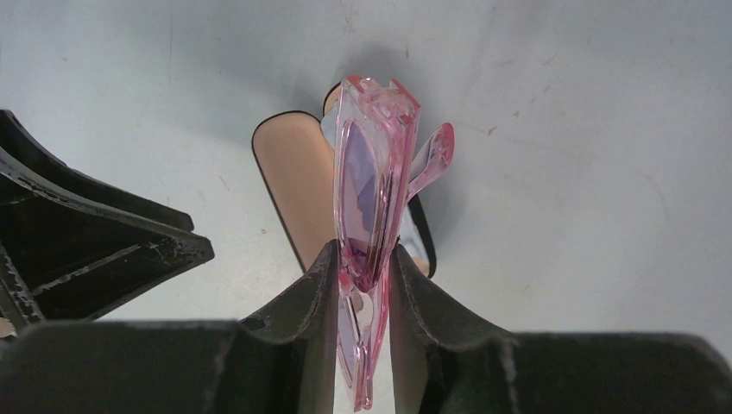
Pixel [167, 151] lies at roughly 350 mm from the camera.
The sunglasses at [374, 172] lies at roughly 124 mm from the camera.
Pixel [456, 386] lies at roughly 47 mm from the camera.
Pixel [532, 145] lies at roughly 276 mm from the camera.
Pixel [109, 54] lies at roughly 348 mm from the camera.
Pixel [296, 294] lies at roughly 91 mm from the camera.
